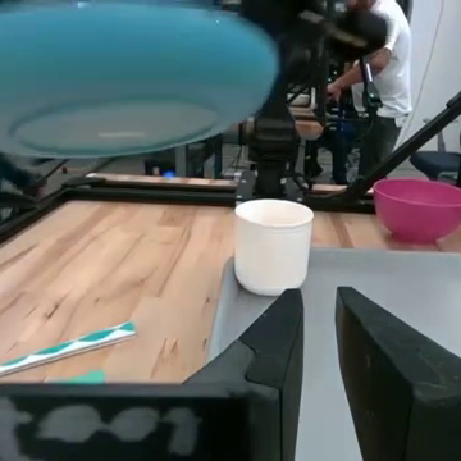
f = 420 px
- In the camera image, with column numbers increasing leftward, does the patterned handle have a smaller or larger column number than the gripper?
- Larger
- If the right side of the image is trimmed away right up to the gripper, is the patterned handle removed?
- No
